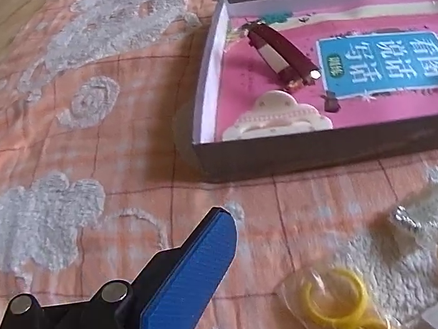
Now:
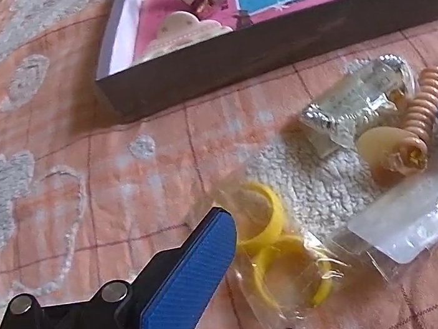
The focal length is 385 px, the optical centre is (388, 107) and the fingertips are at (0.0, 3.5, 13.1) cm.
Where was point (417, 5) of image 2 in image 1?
out of view
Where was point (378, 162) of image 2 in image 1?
out of view
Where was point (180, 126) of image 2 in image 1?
[270, 201]
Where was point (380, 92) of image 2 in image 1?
out of view
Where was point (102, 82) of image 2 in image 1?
[197, 146]
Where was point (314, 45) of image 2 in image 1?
[400, 148]
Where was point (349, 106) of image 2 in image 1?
[433, 214]
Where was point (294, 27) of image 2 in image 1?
[386, 133]
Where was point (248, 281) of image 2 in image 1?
out of view
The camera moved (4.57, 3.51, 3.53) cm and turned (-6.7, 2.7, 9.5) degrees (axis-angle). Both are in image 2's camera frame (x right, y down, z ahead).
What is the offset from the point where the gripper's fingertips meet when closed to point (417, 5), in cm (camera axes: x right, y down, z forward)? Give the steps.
Match in image 1: out of view, so can't triangulate
Depth ≈ 25.0 cm
Right of the camera ≈ 1.9 cm
Down from the camera ≈ -6.8 cm
From the fingertips = (right, down, depth) - fingertips = (1.9, -6.8, 25.0) - (0.0, 3.5, 13.1) = (1.9, -10.3, 11.9) cm
Would the fingertips close on that exact spot? no
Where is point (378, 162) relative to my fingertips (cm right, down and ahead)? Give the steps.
Match in image 1: out of view, so can't triangulate
Depth ≈ 19.2 cm
Right of the camera = (x - centre x) · depth / focal length = (378 - 388) · 19.2 / 385 = -0.5 cm
Down from the camera = (y - centre y) · depth / focal length = (162 - 107) · 19.2 / 385 = 2.7 cm
From the fingertips = (right, down, depth) - fingertips = (-0.5, 2.7, 19.2) - (0.0, 3.5, 13.1) = (-0.5, -0.8, 6.1) cm
Would the fingertips close on that exact spot? no
